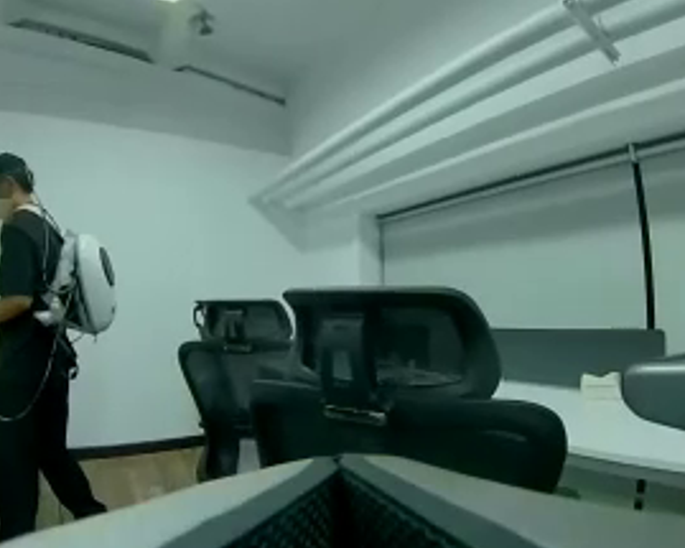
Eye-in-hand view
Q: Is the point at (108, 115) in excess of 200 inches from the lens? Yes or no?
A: No
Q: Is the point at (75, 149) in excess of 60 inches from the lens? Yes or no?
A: Yes
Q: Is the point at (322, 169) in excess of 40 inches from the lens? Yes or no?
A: Yes
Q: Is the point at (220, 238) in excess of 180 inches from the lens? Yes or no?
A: No
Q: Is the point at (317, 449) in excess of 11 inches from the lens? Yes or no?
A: Yes
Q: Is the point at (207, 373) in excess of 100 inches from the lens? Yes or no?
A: No
